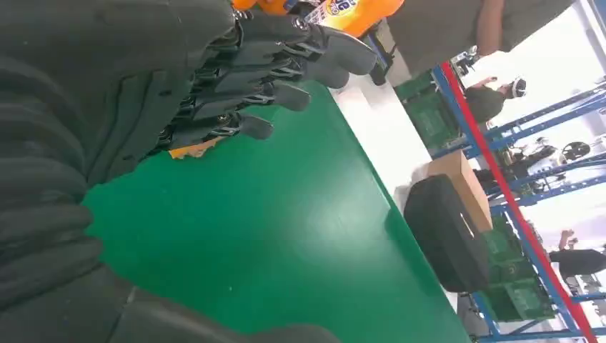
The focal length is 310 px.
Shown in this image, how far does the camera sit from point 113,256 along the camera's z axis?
0.235m

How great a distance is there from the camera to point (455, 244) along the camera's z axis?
0.729 m

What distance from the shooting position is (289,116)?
0.544m

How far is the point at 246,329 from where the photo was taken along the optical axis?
0.297 metres
